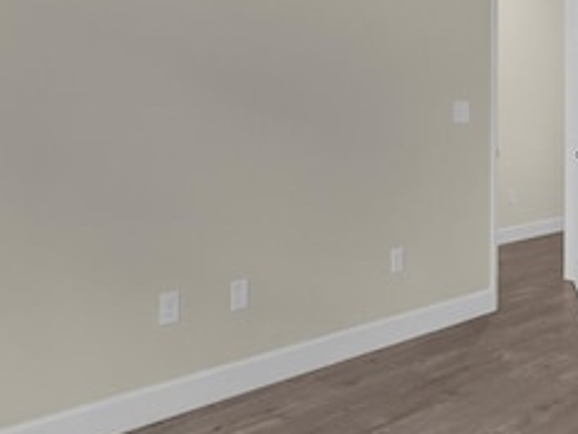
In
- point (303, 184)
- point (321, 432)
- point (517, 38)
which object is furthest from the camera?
point (517, 38)

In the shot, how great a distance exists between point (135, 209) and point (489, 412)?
5.22ft

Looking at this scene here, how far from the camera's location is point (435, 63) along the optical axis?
376 cm

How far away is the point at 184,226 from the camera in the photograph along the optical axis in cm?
301

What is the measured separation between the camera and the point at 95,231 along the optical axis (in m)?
2.80

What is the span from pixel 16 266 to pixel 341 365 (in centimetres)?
152

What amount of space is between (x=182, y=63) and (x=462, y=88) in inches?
67.9

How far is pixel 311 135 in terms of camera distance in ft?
10.9

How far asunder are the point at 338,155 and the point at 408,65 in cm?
67

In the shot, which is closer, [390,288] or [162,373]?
[162,373]

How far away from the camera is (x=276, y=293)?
3.31m

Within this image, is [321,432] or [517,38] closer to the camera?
[321,432]

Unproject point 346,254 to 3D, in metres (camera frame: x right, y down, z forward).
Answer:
(0.30, 0.17, 3.53)

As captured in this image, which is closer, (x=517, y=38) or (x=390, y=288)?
(x=390, y=288)

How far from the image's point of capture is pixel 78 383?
2.84 metres

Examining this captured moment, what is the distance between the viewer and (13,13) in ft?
8.37

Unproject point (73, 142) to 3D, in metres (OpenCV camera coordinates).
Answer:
(-0.74, -0.28, 2.71)

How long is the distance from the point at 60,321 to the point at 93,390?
0.30 metres

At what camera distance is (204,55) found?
2966mm

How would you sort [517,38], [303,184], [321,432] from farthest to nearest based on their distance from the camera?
[517,38] > [303,184] > [321,432]

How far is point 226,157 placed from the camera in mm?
3081

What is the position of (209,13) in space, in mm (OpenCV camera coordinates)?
(-313, -847, 2958)

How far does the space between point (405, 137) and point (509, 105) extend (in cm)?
319
